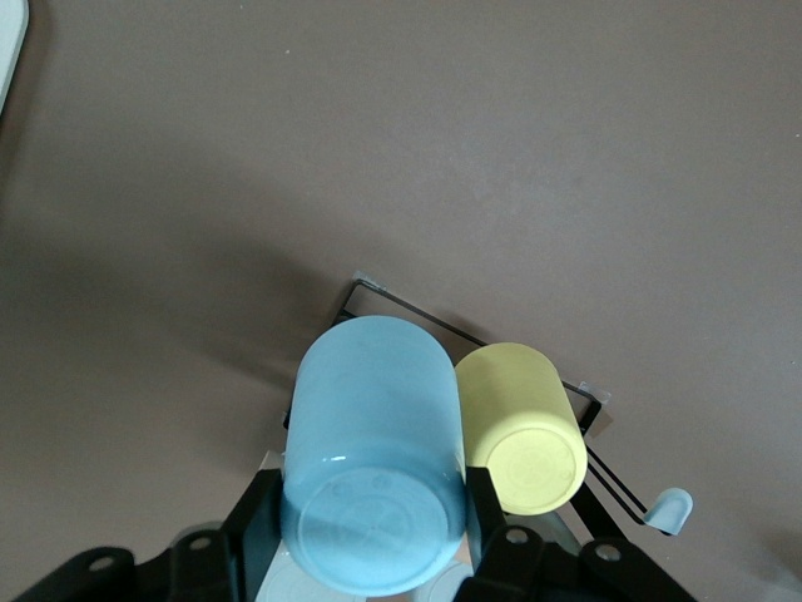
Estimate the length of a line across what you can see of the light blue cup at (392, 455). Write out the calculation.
True size: about 5.5 cm
Endpoints: (286, 455), (463, 455)
Apparent size = 463 - 286 = 177 px
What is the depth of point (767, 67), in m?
0.36
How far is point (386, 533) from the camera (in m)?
0.14
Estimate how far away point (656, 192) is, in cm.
37.5
